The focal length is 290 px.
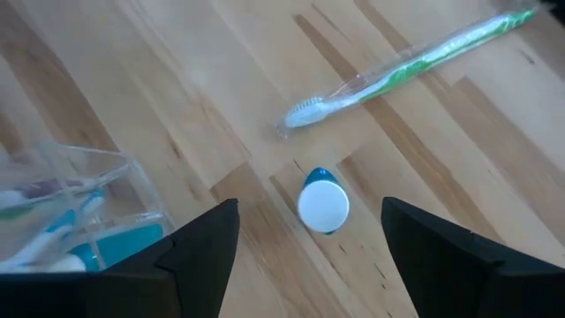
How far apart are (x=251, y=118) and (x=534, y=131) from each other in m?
0.202

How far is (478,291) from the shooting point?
0.061 meters

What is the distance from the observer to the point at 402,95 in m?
0.210

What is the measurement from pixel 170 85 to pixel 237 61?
59 mm

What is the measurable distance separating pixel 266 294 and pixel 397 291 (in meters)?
0.095

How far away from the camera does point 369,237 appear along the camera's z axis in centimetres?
20.7

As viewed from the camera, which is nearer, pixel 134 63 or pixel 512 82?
pixel 512 82

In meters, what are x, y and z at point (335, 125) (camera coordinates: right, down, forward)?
(0.036, -0.025, 0.216)

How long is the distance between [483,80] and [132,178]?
0.916ft

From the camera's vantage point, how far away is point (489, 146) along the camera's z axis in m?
0.200

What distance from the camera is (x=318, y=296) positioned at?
0.209 meters

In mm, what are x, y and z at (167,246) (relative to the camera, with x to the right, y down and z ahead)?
(-29, 21, 68)

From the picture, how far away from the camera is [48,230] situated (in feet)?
0.497

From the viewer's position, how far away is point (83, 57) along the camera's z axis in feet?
0.816

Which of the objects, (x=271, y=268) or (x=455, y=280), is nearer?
(x=455, y=280)

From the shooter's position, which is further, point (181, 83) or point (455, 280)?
point (181, 83)

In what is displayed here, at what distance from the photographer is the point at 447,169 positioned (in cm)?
20.3

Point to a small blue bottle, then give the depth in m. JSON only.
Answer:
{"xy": [322, 206], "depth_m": 0.124}
